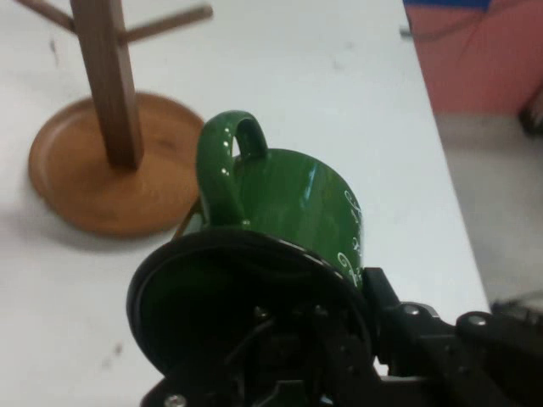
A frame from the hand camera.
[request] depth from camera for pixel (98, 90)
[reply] 0.344 m
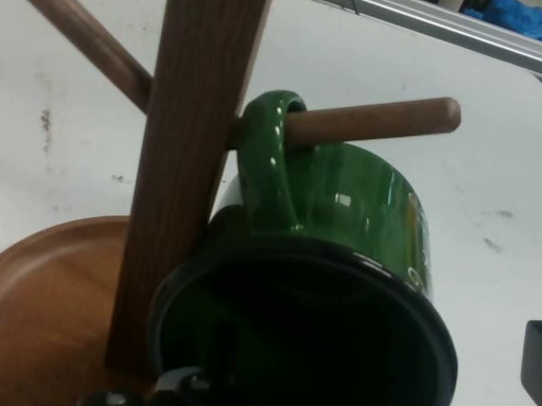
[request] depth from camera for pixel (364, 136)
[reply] 0.175 m
